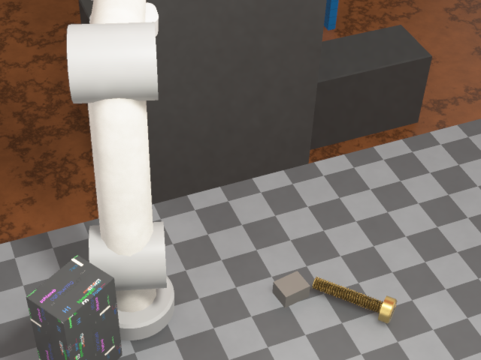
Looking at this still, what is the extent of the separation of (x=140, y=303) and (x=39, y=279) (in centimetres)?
18.9

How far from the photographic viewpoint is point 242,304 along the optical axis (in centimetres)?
128.7

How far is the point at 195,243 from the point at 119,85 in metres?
0.433

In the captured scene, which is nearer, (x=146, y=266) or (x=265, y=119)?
(x=146, y=266)

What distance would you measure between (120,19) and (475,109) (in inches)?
82.28

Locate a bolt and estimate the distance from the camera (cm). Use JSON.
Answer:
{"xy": [358, 298], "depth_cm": 126.9}

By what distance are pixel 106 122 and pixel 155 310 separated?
1.045 feet

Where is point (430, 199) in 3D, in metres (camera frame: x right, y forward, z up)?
(0.319, 1.465, -0.032)

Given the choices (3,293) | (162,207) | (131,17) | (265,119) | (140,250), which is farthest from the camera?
(265,119)

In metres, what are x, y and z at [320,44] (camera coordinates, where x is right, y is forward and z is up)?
(0.194, 2.110, 0.329)

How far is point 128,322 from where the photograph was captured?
47.77 inches

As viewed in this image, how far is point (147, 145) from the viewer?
1096 millimetres

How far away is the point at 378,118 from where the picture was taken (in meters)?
2.769

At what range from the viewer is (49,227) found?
246.5 cm

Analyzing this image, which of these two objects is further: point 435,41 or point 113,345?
point 435,41

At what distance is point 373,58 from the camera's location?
265.5 centimetres

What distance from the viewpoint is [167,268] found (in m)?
1.334

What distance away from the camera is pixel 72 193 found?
8.429ft
